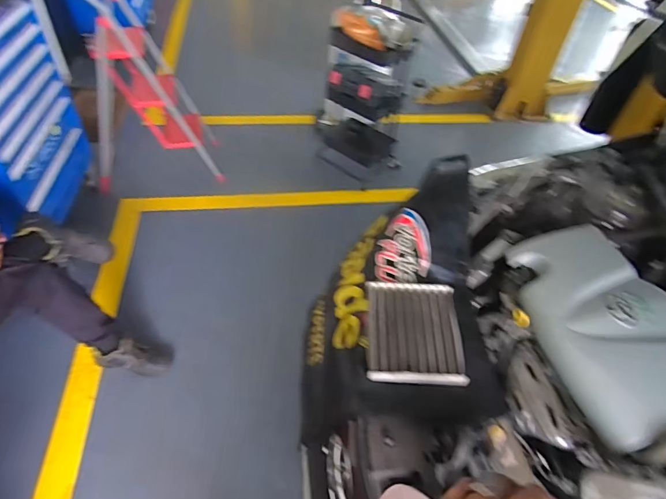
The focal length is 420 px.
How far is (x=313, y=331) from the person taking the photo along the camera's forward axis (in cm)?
103.9

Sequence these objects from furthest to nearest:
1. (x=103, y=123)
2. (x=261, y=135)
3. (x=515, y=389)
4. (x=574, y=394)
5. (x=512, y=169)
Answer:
(x=261, y=135), (x=103, y=123), (x=512, y=169), (x=515, y=389), (x=574, y=394)

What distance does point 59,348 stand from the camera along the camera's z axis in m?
1.436

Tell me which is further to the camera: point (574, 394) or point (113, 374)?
point (113, 374)

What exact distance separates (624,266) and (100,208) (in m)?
2.409

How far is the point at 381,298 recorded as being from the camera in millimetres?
941

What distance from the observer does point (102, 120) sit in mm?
2001

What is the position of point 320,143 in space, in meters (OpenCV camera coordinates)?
(-0.076, -0.653, 2.609)

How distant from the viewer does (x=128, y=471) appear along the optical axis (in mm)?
1622

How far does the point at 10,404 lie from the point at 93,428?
0.348m

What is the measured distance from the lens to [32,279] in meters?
1.274

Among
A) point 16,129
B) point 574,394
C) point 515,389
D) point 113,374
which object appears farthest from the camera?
point 113,374

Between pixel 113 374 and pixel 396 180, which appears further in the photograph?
pixel 396 180

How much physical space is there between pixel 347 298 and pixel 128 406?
1.213 meters

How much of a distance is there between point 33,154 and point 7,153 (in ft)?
0.580

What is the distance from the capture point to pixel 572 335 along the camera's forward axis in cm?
85.0

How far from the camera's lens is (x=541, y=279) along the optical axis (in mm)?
959

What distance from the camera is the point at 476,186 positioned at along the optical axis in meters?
1.148

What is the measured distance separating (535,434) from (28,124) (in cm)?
194.8

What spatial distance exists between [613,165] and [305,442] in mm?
1103

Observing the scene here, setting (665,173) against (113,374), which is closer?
(665,173)

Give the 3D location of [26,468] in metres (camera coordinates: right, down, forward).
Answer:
(-1.023, 0.734, 1.414)

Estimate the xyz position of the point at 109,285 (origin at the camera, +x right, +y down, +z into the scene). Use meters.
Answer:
(-0.966, 0.156, 1.828)
